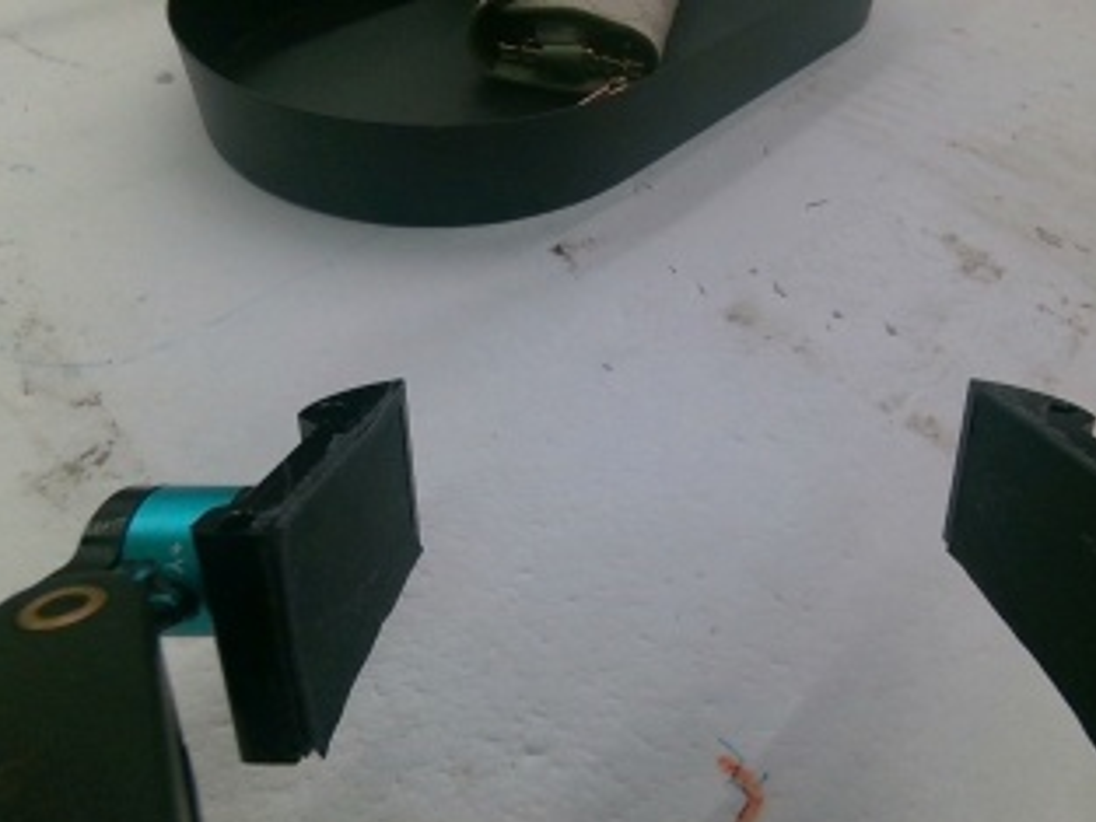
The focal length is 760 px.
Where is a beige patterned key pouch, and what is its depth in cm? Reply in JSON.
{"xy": [562, 43], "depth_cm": 24.5}
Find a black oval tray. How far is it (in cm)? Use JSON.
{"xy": [334, 75], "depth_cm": 25.3}
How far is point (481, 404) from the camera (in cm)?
16.9
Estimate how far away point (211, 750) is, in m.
0.117
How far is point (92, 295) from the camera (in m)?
0.181
